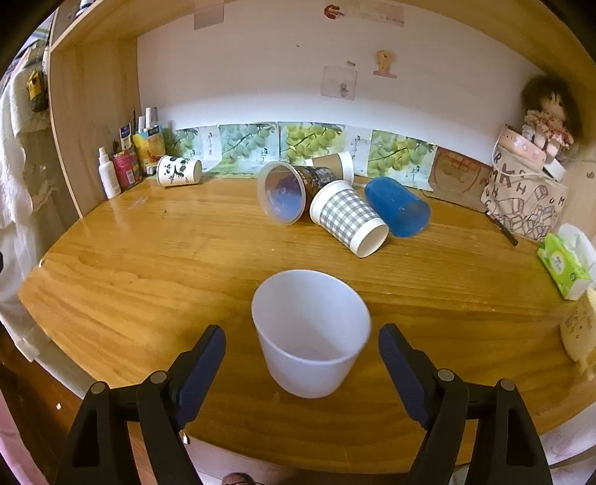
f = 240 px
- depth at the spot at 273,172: 329 millimetres
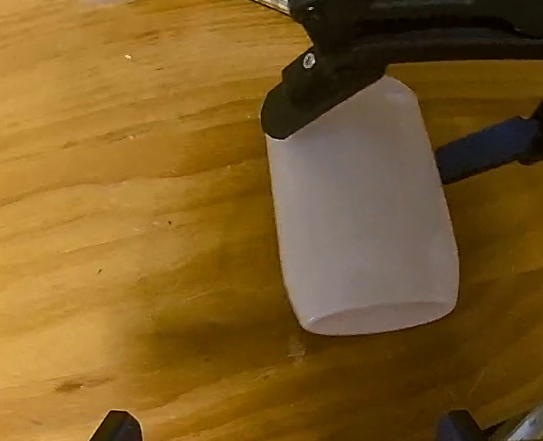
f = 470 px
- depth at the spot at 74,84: 233 millimetres
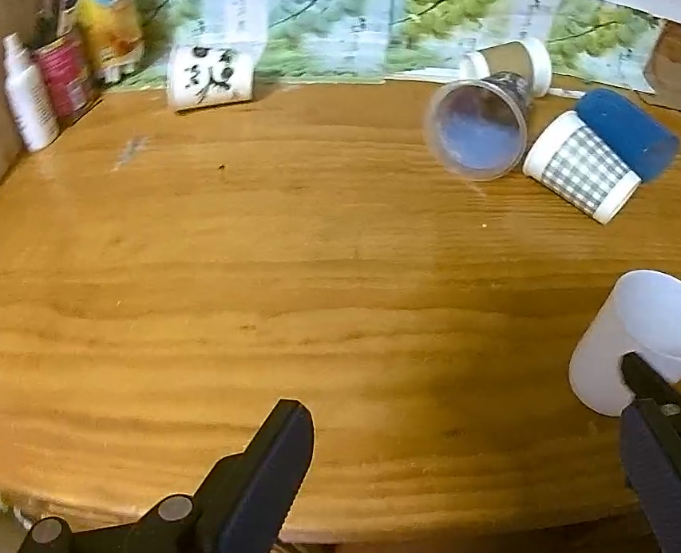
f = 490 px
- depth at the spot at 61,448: 274 millimetres
